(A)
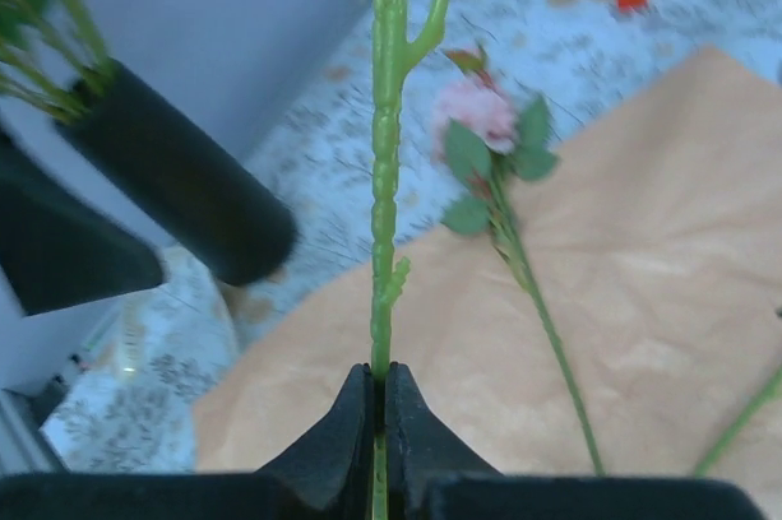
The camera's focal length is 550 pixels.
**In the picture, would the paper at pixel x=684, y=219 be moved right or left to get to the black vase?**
Left.

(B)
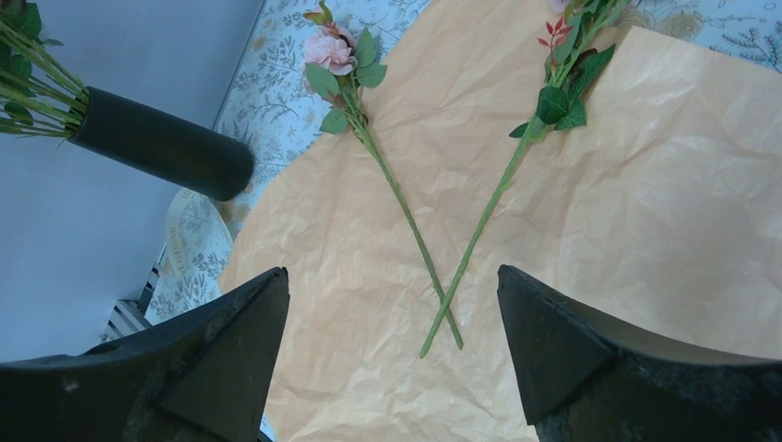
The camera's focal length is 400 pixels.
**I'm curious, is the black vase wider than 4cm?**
Yes.

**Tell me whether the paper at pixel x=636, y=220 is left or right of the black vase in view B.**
Right.

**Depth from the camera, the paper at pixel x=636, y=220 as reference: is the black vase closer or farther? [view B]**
Farther.

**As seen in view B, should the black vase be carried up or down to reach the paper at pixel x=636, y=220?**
Down.

